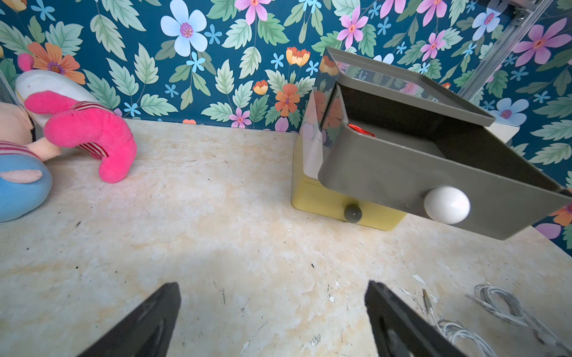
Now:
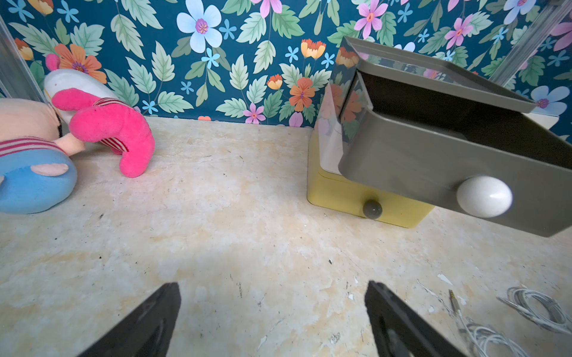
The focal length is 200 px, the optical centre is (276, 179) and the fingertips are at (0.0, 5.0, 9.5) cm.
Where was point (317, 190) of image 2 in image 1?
[301, 195]
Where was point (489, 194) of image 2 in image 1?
[450, 203]
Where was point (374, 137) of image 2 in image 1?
[350, 150]
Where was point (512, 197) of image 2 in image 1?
[470, 206]
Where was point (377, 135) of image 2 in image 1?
[352, 148]
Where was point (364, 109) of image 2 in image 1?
[341, 122]
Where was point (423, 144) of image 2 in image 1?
[393, 157]
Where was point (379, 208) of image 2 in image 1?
[359, 212]
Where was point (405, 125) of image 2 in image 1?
[376, 139]
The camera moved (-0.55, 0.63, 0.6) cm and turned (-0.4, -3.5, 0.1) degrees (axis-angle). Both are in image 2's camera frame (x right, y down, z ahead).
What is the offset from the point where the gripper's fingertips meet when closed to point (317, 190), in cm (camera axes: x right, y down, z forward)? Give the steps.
In image 1: (301, 195)
Lens distortion: small
With the camera's turn undone = (301, 195) rotated by (0.4, 3.5, -0.1) degrees = (314, 194)
Parallax in y = 194 − 190 = 4 px, too small to triangulate
Depth by eye ≈ 33.5 cm
Right of the camera ≈ 6.8 cm
Down from the camera ≈ 1.6 cm
Offset = (right, down, depth) − fingertips = (6.8, 1.6, 33.5) − (0.0, 5.0, 9.5) = (6.8, -3.4, 24.0) cm
Between the fingers? no
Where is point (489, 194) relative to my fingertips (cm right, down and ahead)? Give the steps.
In image 1: (450, 203)
Lens distortion: small
With the camera's turn undone = (450, 203) rotated by (0.4, 3.5, -0.1) degrees = (473, 203)
Parallax in x = 473 − 489 = -16 px
Pixels from centre = 473 − 276 = 197 px
Depth = (focal length × move right − pixels from centre × move ahead) / parallax = (200 × (-0.55) − 197 × 0.6) / (-16) = (-110 − 118.2) / (-16) = -228.2 / (-16) = 14.3 cm
Right of the camera = (x − centre x) × depth / focal length = (489 − 276) × 14.3 / 200 = 15.2 cm
Down from the camera = (y − centre y) × depth / focal length = (194 − 179) × 14.3 / 200 = 1.1 cm
Offset = (right, down, depth) − fingertips = (15.2, 1.1, 14.3) − (0.0, 5.0, 9.5) = (15.2, -3.9, 4.8) cm
Between the fingers? no
